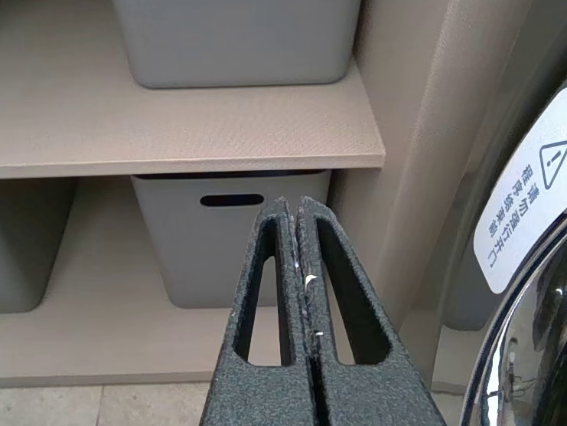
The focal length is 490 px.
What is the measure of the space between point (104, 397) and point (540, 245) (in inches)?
27.72

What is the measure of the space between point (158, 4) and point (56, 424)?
60.5 cm

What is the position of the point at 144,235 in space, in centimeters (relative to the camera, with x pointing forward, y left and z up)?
(91.0, 25.8, -4.2)

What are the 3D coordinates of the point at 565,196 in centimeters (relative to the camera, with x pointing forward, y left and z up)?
(20.1, -11.0, 0.6)

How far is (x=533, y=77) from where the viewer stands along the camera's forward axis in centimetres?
23.9

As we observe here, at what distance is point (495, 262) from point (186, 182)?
413 mm

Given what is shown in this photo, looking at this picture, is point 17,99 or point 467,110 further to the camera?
point 17,99

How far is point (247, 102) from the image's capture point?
513mm

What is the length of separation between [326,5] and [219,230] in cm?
31.4

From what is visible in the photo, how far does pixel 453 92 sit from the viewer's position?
1.164 feet

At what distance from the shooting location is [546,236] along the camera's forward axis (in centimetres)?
20.9

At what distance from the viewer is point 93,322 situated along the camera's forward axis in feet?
2.567

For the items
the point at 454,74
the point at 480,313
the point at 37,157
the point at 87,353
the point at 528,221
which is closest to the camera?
the point at 528,221

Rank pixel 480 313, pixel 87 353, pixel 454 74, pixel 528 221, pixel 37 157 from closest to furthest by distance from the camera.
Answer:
pixel 528 221, pixel 480 313, pixel 454 74, pixel 37 157, pixel 87 353

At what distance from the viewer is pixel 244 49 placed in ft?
1.623

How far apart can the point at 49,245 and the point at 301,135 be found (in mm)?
559

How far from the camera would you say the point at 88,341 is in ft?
2.495

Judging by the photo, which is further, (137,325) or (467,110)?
(137,325)

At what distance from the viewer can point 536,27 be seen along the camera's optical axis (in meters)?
0.245

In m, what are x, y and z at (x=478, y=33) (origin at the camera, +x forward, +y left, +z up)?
(0.324, -0.122, 0.113)

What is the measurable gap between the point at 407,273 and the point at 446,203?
0.100 meters

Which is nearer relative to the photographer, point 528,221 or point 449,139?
point 528,221

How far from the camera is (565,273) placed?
212 mm
